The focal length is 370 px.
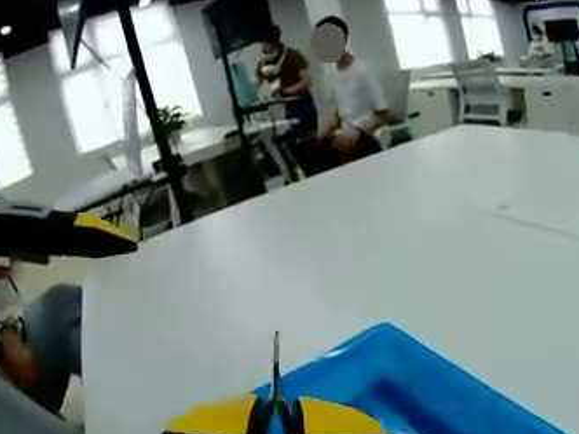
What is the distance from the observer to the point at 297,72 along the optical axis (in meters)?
2.59

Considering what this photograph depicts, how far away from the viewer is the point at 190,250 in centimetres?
61.4

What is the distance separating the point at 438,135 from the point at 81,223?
1016 mm

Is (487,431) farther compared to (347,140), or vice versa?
(347,140)

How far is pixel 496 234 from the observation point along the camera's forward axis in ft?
1.41

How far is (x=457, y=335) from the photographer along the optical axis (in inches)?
11.34

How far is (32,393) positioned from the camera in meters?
0.65

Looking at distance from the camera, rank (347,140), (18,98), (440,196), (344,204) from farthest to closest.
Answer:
(18,98) > (347,140) > (344,204) > (440,196)

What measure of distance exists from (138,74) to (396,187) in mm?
672

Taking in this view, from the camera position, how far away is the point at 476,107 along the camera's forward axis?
259.4 centimetres

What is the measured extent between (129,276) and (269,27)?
1.54 metres

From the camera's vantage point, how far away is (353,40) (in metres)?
3.58

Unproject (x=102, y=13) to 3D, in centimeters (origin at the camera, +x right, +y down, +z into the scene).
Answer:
(-220.9, -245.4, 350.1)

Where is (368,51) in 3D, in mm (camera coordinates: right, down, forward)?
(886, -1820, 3710)

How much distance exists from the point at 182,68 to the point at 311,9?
1.72m

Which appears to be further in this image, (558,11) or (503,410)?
(558,11)

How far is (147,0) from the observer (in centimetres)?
358.5
